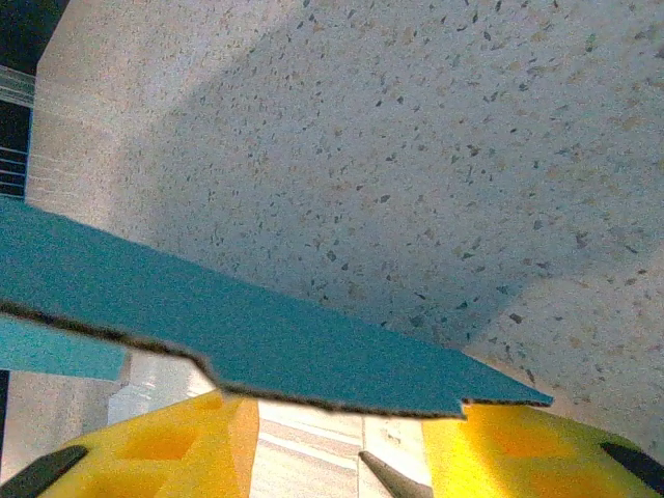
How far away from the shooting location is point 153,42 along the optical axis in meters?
0.28

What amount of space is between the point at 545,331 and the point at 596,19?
0.235ft

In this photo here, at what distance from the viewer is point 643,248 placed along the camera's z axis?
8.1cm

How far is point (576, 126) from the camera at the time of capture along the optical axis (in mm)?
92

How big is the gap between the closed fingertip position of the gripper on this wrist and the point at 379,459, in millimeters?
40

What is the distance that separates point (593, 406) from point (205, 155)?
0.641ft

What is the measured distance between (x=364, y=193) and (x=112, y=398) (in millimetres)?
246

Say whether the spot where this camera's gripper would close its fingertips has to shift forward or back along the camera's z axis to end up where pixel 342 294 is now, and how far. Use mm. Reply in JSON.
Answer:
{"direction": "forward", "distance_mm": 44}

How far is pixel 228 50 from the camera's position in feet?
0.67

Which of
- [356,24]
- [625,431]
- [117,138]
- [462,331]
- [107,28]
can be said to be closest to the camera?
[625,431]

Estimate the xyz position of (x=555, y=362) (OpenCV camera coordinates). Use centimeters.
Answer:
(5.0, 2.5, 9.0)

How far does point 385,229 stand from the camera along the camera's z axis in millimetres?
127

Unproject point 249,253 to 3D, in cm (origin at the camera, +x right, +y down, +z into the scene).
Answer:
(-3.6, 0.0, 17.7)

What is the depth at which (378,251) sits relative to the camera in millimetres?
128

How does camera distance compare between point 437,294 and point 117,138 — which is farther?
point 117,138

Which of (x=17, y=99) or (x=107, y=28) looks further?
(x=17, y=99)

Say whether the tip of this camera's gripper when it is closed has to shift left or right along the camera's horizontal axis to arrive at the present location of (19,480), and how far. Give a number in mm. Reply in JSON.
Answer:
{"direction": "left", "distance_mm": 45}

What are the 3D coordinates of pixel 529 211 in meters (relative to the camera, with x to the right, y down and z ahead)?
(0.047, -0.010, 0.097)

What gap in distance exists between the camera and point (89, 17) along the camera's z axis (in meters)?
0.41

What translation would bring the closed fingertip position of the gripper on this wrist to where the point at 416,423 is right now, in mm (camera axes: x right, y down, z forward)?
(22, 13, 19)

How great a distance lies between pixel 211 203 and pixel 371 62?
10.8 centimetres

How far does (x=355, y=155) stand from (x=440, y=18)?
0.156 feet

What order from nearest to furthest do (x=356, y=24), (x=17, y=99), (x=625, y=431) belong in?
(x=625, y=431)
(x=356, y=24)
(x=17, y=99)

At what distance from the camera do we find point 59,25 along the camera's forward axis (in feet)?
1.70

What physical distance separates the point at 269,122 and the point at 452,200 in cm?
9.7

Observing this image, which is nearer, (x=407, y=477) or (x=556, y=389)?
(x=556, y=389)

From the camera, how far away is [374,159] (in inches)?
5.22
